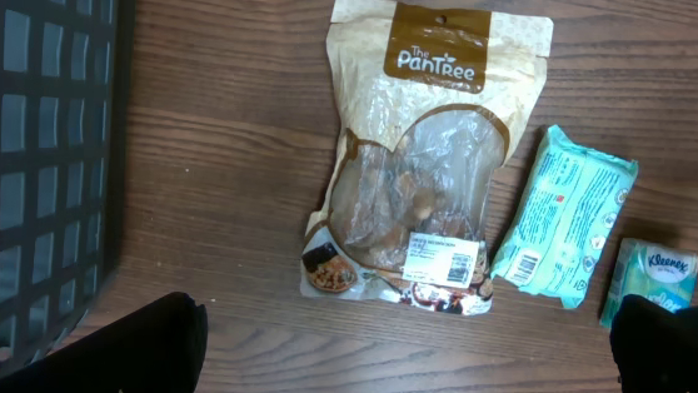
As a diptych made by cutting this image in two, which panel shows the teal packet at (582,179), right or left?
right

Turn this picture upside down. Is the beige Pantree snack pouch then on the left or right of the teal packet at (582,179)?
right

